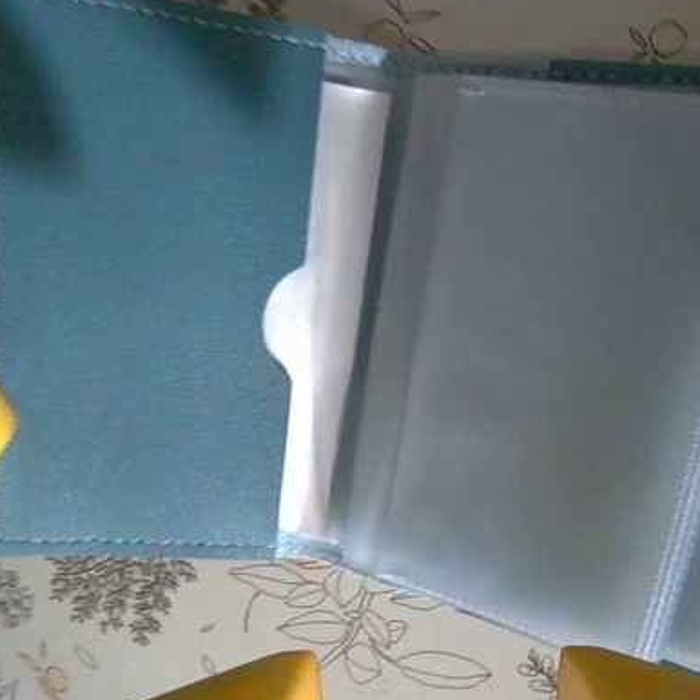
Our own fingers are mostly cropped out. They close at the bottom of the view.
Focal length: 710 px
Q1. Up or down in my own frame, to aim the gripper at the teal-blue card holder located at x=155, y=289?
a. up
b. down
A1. a

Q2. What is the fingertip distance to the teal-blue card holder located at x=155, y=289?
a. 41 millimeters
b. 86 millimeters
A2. b

